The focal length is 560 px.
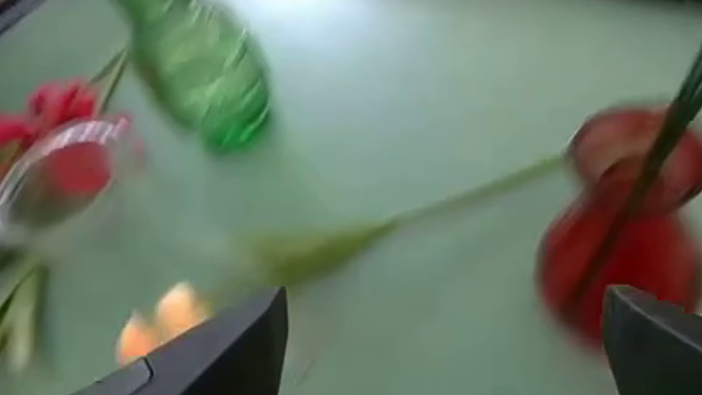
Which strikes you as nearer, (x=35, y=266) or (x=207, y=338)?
(x=207, y=338)

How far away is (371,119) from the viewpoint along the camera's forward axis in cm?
35.0

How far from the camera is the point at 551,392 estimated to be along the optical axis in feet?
0.725

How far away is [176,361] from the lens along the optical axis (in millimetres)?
74

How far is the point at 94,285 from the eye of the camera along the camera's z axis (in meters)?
0.343

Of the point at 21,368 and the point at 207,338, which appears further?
the point at 21,368

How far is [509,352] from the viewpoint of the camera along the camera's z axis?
237mm

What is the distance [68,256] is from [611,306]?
0.347m

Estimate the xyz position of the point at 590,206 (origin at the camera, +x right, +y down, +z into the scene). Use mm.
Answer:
(85, 3, 190)

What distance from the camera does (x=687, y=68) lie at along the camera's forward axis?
0.293 meters

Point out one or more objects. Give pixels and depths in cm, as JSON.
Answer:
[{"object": "red vase", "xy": [626, 233], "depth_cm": 18.2}]

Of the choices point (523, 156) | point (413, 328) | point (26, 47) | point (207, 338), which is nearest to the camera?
point (207, 338)

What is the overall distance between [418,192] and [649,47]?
0.525 feet

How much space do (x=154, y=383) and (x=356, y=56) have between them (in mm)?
346

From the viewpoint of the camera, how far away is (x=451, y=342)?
249 millimetres

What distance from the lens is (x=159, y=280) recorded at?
1.079ft

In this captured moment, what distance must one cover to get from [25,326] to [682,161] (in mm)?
351

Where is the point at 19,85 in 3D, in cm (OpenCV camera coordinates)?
(-27.9, -9.4, 50.7)
